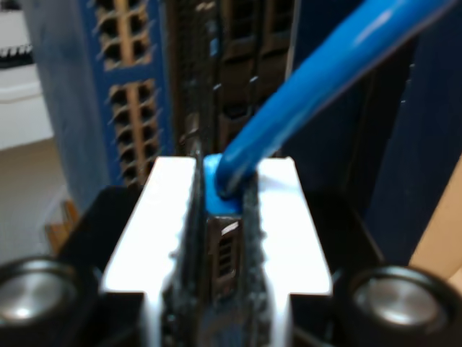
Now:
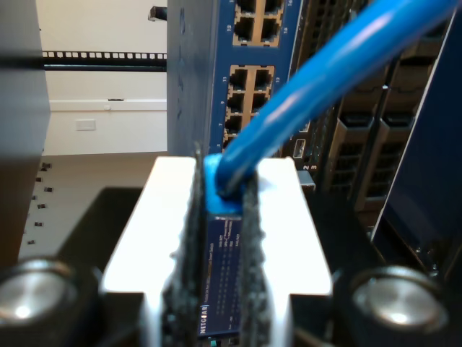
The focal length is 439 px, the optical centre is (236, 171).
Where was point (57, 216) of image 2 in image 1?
out of view
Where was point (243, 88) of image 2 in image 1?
[127, 105]
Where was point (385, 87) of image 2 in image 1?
[253, 79]
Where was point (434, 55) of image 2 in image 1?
[286, 46]
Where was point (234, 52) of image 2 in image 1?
[109, 76]
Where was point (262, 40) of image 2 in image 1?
[134, 59]
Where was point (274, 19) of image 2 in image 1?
[140, 40]
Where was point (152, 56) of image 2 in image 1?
[15, 51]
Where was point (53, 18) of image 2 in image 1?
out of view
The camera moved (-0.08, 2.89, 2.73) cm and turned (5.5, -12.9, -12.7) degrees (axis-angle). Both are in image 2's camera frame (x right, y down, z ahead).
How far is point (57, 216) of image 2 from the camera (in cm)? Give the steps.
In image 1: out of view, so can't triangulate
Depth ≈ 340.0 cm
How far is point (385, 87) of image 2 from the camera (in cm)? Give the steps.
In image 1: (253, 79)
Lens distortion: small
With the camera's turn undone = (253, 79) rotated by (-5.5, 12.9, 12.7) degrees = (369, 137)
Parallax in y = 137 - 87 = 50 px
Pixels from centre = 137 - 171 = -34 px
Depth = (focal length * move down - pixels from centre * move ahead) / parallax = (439 * 2.89 - (-34) * 2.73) / 50 = (1268.71 - (-92.82)) / 50 = 1361.53 / 50 = 27.2 cm
